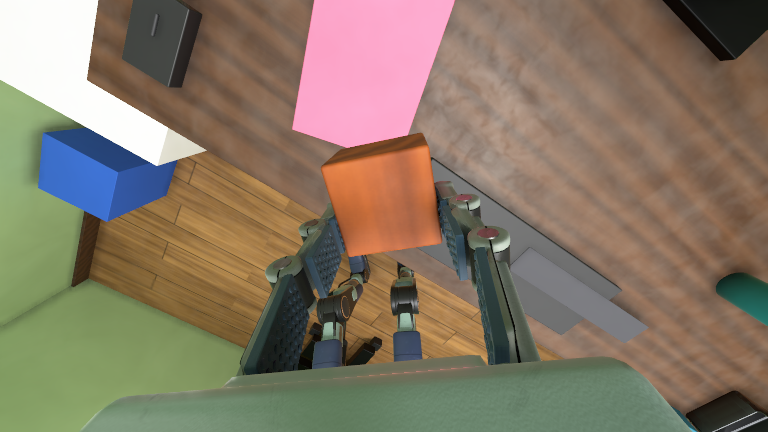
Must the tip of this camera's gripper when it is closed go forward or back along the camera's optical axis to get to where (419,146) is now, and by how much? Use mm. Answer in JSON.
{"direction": "back", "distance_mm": 31}

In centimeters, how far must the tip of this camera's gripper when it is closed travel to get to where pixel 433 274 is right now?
40.5

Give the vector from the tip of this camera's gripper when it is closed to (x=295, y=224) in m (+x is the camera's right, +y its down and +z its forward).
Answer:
(-0.450, 0.041, 1.190)

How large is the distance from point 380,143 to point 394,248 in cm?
6.8

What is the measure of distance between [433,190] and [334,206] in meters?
0.057

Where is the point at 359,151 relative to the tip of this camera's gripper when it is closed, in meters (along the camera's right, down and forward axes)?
(-0.019, -0.041, -0.007)

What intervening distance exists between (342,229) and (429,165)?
63 millimetres

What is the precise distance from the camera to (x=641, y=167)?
43.9 centimetres

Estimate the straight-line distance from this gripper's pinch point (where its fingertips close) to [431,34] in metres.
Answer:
0.329

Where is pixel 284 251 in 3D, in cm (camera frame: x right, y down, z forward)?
(-52.8, 18.8, 143.2)

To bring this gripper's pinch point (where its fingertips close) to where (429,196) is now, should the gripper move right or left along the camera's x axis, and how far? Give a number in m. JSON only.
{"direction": "right", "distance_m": 0.021}

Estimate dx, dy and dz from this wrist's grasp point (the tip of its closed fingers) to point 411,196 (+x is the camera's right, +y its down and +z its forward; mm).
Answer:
(11, -13, -20)

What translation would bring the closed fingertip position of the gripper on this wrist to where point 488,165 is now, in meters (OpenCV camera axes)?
(0.170, -0.086, 0.279)

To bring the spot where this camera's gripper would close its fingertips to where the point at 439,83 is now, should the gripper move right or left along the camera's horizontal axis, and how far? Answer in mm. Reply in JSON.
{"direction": "right", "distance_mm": 79}

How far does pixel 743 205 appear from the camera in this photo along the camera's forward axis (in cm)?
45.7

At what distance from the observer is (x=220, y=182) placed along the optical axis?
1.285m

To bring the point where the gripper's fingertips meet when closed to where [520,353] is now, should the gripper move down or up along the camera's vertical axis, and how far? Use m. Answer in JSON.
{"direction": "down", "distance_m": 0.032}

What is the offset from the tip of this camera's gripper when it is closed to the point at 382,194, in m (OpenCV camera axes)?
(-0.005, -0.014, -0.019)

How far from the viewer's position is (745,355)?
0.597 metres

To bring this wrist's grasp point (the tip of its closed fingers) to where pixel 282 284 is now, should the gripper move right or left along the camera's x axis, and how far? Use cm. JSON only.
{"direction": "left", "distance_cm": 4.4}
